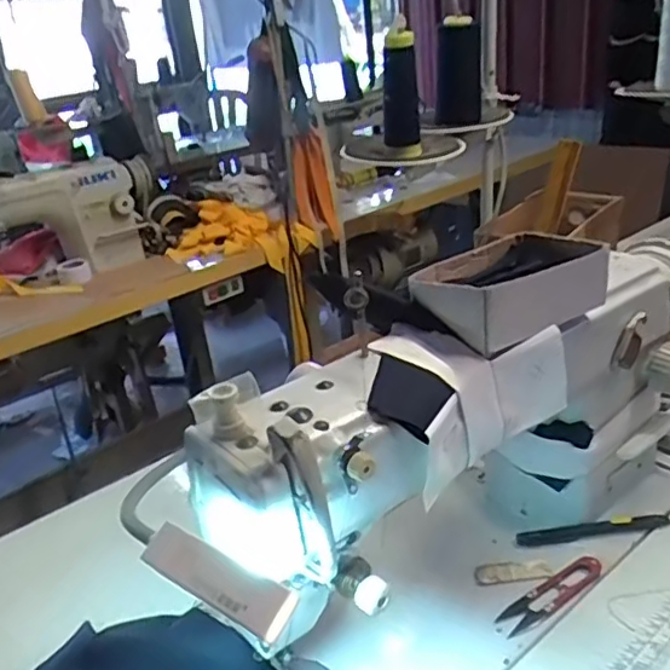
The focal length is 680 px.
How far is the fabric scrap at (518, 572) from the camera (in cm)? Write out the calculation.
Endpoints: (473, 577), (551, 569)
True size ≈ 6.4 cm
Apparent size = √((551 - 473)² + (577 - 569)²) = 78 px
Distance = focal length × true size / apparent size = 680 × 6.4 / 78 = 55.8 cm
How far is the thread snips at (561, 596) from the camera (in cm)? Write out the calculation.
Endpoints: (498, 623), (594, 557)
True size ≈ 9.1 cm
Apparent size = √((594 - 498)² + (623 - 557)²) = 116 px
Distance = focal length × true size / apparent size = 680 × 9.1 / 116 = 53.3 cm
